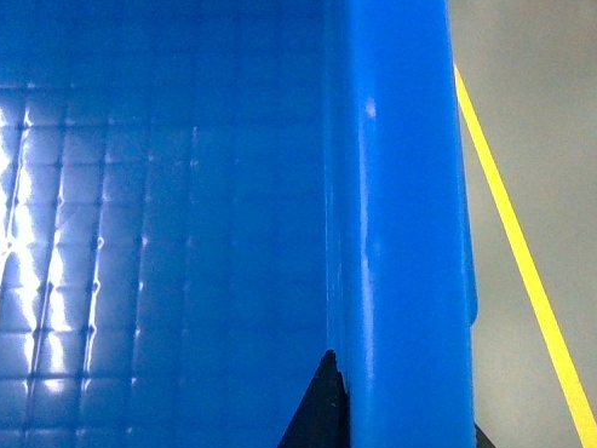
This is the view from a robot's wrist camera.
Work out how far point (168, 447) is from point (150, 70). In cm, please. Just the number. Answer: 18
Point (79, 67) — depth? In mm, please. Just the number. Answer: 265
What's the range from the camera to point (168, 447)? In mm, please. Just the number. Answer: 209
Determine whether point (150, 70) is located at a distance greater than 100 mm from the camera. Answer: Yes
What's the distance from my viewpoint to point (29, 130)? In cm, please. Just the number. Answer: 26
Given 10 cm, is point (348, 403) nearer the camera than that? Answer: Yes
